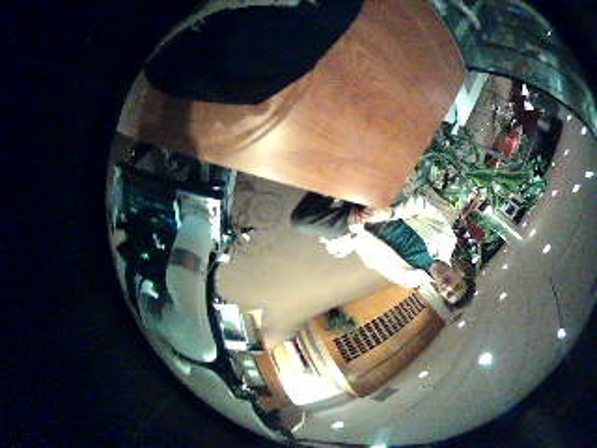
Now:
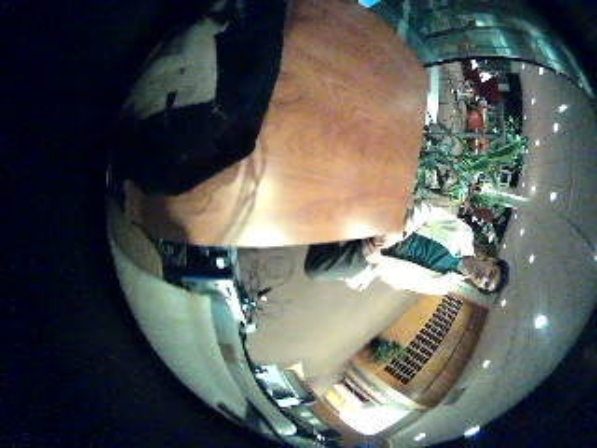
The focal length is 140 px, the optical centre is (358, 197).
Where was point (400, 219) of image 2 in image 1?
[387, 197]
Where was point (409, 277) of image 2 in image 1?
[382, 259]
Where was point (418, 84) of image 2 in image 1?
[451, 81]
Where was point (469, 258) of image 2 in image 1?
[442, 263]
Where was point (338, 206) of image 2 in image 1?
[331, 162]
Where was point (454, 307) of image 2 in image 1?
[416, 307]
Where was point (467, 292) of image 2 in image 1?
[432, 297]
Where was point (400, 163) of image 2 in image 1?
[404, 145]
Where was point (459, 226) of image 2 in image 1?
[445, 230]
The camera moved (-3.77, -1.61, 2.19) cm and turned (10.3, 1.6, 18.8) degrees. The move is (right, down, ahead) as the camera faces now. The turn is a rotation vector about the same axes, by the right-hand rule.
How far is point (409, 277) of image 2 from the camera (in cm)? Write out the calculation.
Match in image 1: (382, 259)
Lens distortion: too large to triangulate
Estimated depth ≈ 67.8 cm
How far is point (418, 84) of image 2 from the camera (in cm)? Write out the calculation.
Match in image 1: (451, 81)
Lens distortion: too large to triangulate
Estimated depth ≈ 35.4 cm
